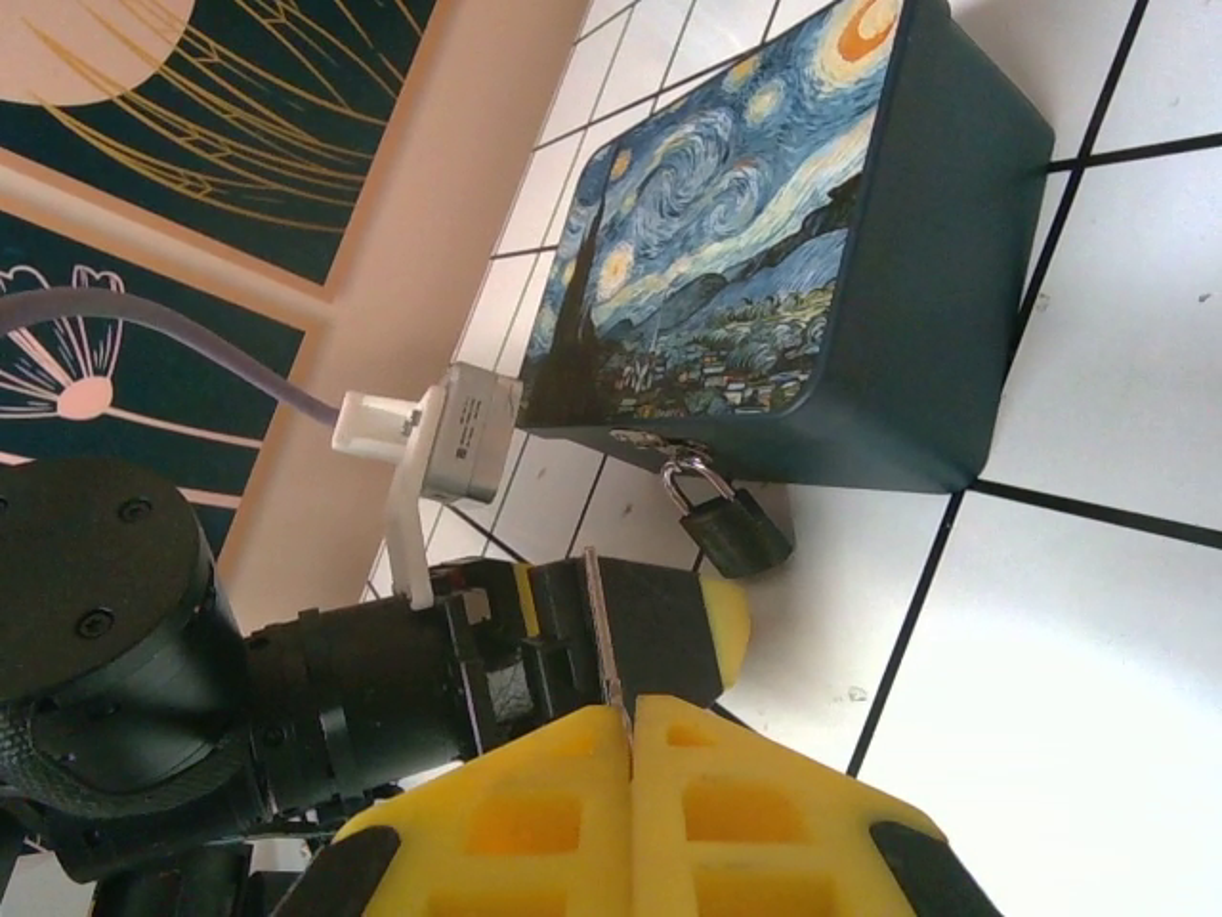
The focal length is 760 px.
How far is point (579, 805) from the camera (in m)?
0.068
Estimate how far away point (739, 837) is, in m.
0.072
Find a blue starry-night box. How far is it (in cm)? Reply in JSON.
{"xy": [783, 291], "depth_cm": 19.4}
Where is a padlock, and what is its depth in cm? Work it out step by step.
Pixel: (728, 526)
Endpoints: (672, 460), (767, 571)
Size in the image = sqrt((767 - 672)^2 + (571 - 460)^2) = 146 px
True size: about 5.0 cm
Depth = focal length * true size / size in the image = 760 * 5.0 / 146 = 26.0 cm
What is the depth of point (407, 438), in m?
0.248
